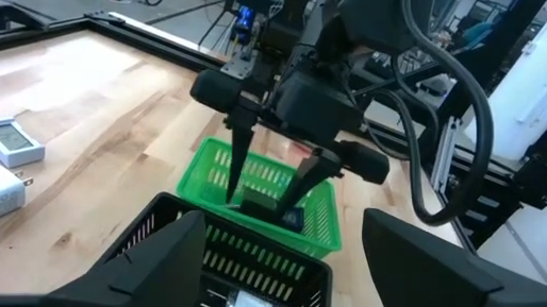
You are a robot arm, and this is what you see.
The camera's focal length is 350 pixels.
From where this photo was taken, how far away is the spot at x=218, y=185?
A) 63.3 centimetres
B) 23.9 centimetres
C) 103.0 centimetres
D) 38.9 centimetres
D)

Please identify which of the spot at x=371, y=245 and the spot at x=118, y=107 is nearest the camera.
A) the spot at x=118, y=107
B) the spot at x=371, y=245
B)

Say which is nearer to the lens: the spot at x=358, y=95 or the spot at x=546, y=72.
A) the spot at x=546, y=72
B) the spot at x=358, y=95
B)

What's the camera depth reading for the spot at x=30, y=277?
A) 11.7 centimetres
B) 23.1 centimetres
B)

what is distance of the spot at x=125, y=150 to the camera
A) 117.4 centimetres
B) 202.6 centimetres
C) 68.1 centimetres
D) 39.4 centimetres
D)

how far is it the spot at x=546, y=72 to the spot at x=358, y=95
A) 208.4 centimetres
B) 401.5 centimetres
B)

